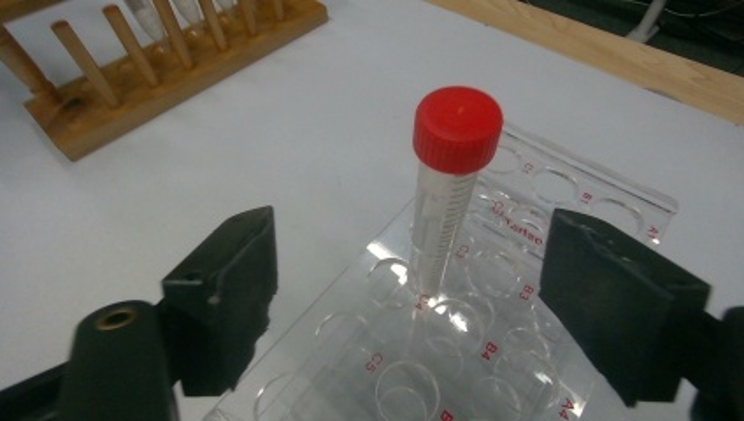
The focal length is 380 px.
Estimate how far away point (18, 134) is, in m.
0.28
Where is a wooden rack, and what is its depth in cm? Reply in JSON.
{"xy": [88, 109], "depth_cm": 26.8}
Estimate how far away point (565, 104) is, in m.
0.28
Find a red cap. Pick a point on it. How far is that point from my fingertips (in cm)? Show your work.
Where the fingertips would meet: at (401, 232), depth ≈ 11.2 cm
Red cap: at (458, 123), depth ≈ 8.7 cm
Forward = object depth − fingertip depth = 8.7 − 11.2 = -2.5 cm
Right of the fingertips ≈ 1.1 cm
Down from the fingertips ≈ -2.6 cm
Distance = √(forward² + right² + down²) = √((-2.5)² + 1.1² + (-2.6)²) = 3.8 cm
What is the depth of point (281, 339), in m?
0.18
